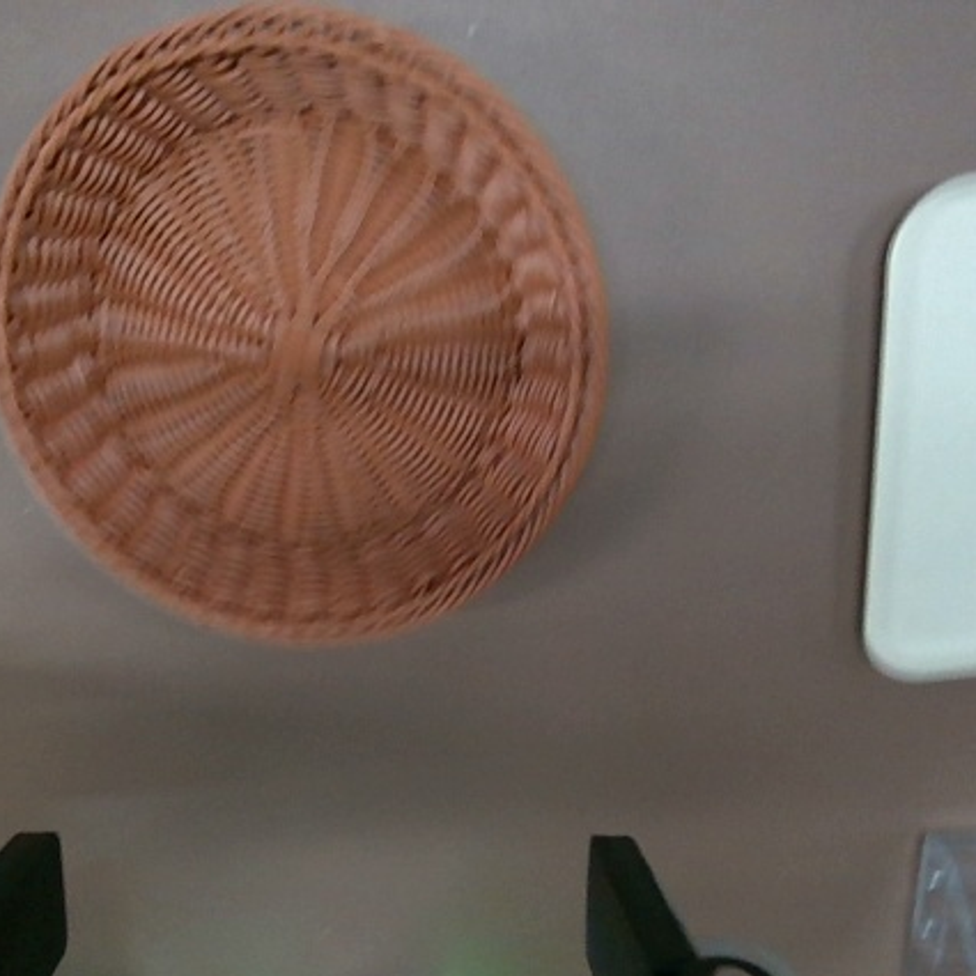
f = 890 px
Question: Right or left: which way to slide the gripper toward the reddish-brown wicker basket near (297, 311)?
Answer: left

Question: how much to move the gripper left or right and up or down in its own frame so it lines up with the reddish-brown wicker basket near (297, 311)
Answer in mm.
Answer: 37 mm to the left; 129 mm up

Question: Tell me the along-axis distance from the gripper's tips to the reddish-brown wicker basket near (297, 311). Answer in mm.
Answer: roughly 307 mm

